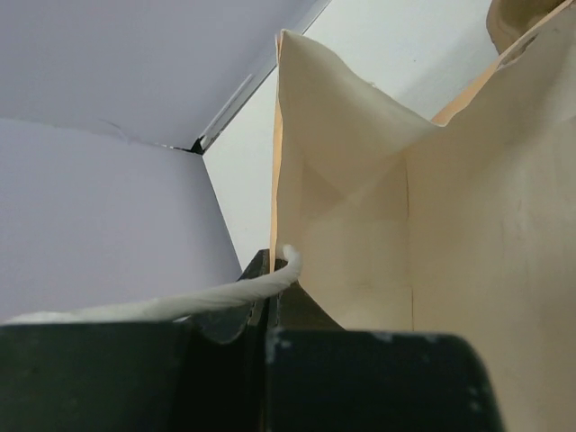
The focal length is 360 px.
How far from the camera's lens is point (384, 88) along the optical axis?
1.412 ft

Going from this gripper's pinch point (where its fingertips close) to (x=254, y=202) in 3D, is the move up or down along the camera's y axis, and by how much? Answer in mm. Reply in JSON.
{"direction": "up", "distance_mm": 47}

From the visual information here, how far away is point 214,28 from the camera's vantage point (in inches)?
20.17

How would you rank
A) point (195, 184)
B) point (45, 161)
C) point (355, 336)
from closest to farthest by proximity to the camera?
point (355, 336)
point (45, 161)
point (195, 184)

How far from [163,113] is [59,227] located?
262mm

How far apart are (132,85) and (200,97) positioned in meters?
0.12

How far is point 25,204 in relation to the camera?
467 mm

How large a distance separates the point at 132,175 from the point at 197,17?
27.8 centimetres

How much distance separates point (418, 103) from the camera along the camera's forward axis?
1.316 ft

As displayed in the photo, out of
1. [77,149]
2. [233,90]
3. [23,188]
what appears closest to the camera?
[23,188]

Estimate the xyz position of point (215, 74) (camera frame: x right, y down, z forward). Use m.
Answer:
(-0.118, -0.244, 0.591)

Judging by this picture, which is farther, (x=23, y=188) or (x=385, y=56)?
(x=23, y=188)

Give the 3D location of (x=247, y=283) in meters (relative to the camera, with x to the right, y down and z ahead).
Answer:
(-0.011, 0.018, 0.102)

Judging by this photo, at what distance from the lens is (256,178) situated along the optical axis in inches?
22.98

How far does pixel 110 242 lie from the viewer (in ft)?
1.71

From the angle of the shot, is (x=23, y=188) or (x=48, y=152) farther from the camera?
(x=48, y=152)

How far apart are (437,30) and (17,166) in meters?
0.57

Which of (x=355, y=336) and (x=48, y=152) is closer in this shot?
(x=355, y=336)

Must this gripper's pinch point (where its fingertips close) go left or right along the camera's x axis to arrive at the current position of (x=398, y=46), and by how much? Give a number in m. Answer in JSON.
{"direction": "right", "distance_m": 0.139}

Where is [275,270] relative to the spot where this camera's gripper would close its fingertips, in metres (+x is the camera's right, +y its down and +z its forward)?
(0.002, 0.000, -0.030)

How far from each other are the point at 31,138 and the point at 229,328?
0.60 metres

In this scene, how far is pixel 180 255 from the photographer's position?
59.6 centimetres

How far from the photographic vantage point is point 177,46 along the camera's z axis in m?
0.52

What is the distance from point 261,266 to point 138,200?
53.0 centimetres

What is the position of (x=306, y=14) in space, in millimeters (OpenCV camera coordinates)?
(31, -310, 531)

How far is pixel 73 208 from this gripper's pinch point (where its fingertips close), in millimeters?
472

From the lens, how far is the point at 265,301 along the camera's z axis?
0.301ft
